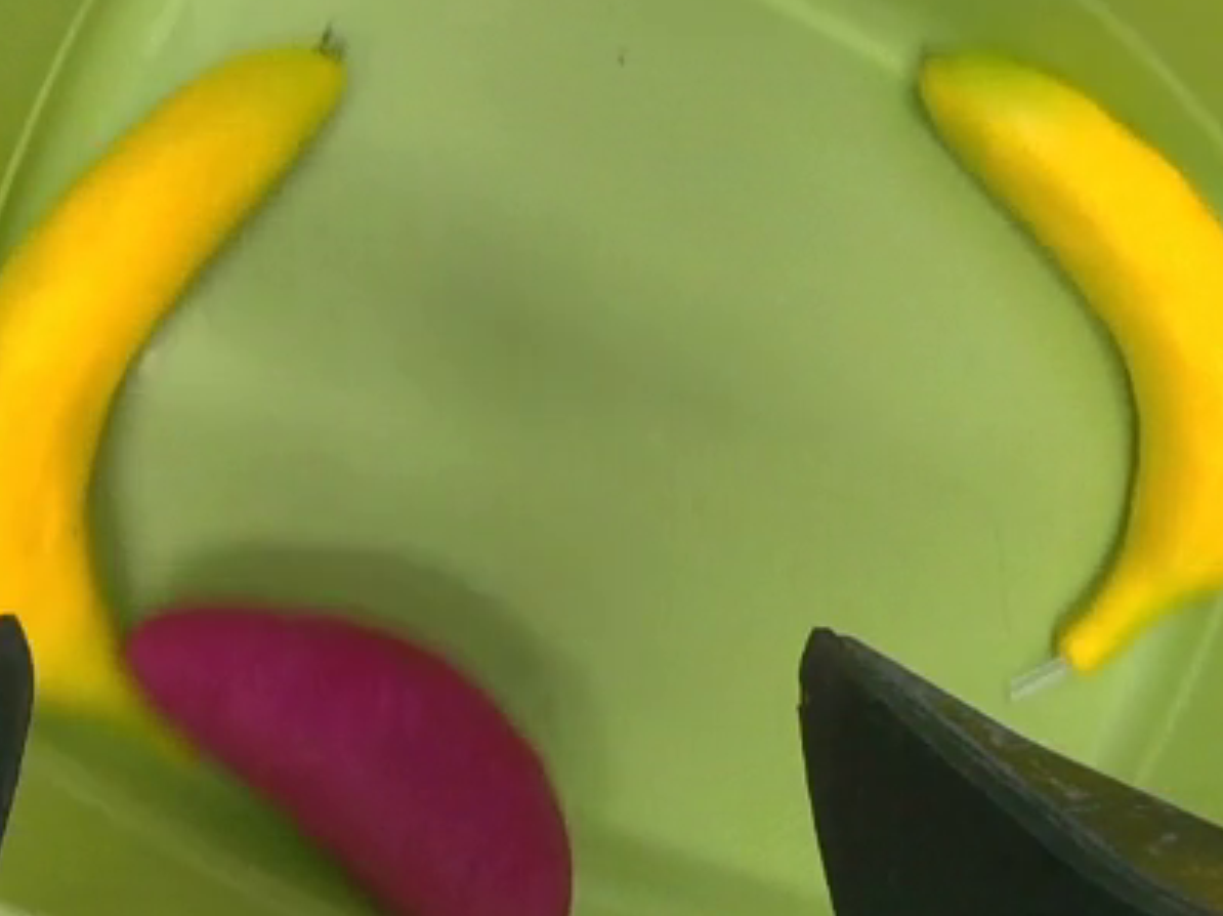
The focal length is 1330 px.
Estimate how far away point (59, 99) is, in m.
0.284
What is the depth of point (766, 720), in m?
0.350
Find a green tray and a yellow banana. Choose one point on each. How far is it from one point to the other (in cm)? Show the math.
Green tray: pixel (628, 385), depth ≈ 33.0 cm
Yellow banana: pixel (1135, 238), depth ≈ 31.6 cm
Difference across the image ≈ 12.5 cm
Depth difference = 33.0 - 31.6 = 1.4 cm
Straight-line distance = √(difference across the image² + depth difference²) = √(12.5² + 1.4²) = 12.6 cm
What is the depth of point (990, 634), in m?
0.360
